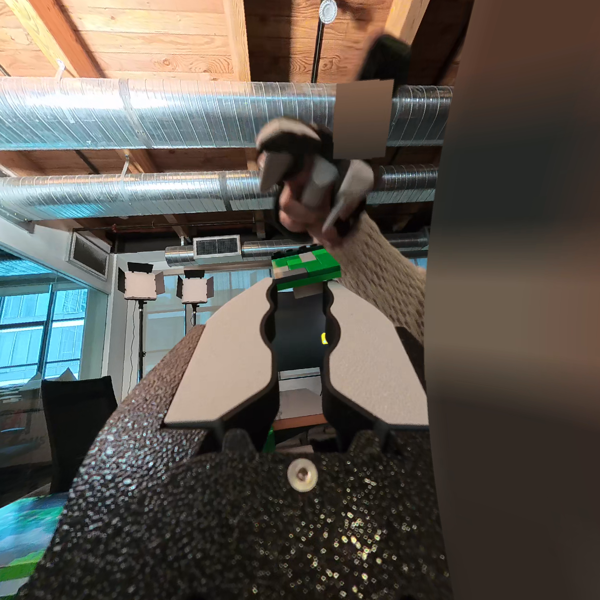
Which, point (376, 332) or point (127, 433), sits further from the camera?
point (376, 332)

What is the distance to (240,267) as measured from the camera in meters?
4.596

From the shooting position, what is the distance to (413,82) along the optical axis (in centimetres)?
247.8

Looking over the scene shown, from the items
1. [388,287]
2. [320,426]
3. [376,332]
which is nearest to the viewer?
[376,332]

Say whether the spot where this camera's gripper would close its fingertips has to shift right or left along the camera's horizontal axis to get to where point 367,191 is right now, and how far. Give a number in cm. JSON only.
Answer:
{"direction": "right", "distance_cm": 5.2}

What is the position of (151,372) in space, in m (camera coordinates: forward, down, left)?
(0.076, 0.022, 0.045)

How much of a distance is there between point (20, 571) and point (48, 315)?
5.284 meters

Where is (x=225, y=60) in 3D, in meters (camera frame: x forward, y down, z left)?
(2.105, -2.000, 0.621)

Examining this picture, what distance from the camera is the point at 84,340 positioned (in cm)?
373.9

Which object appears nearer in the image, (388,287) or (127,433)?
(127,433)

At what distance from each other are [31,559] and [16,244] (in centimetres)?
356.2

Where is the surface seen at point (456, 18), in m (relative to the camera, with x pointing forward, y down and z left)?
(2.009, -2.245, -1.250)

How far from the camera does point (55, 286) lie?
405.2cm

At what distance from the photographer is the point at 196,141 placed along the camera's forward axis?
6.831 feet

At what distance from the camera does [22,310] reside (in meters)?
4.021

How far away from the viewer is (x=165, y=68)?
2112 mm

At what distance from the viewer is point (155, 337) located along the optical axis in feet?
13.906

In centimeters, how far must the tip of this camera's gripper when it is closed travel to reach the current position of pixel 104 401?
170.9

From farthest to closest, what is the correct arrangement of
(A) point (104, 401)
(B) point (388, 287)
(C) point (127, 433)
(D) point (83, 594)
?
1. (A) point (104, 401)
2. (B) point (388, 287)
3. (C) point (127, 433)
4. (D) point (83, 594)

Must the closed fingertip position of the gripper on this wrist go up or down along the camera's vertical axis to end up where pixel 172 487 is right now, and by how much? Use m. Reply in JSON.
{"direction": "down", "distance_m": 0.044}

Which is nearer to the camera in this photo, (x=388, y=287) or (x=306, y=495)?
(x=306, y=495)

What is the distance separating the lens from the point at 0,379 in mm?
3689

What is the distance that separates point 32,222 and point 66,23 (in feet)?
6.421

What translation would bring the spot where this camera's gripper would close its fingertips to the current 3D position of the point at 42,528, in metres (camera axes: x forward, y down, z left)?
(0.208, 0.329, 0.360)

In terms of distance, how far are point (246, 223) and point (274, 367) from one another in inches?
169.18

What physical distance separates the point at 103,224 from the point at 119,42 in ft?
7.754

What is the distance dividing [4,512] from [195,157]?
3.308m
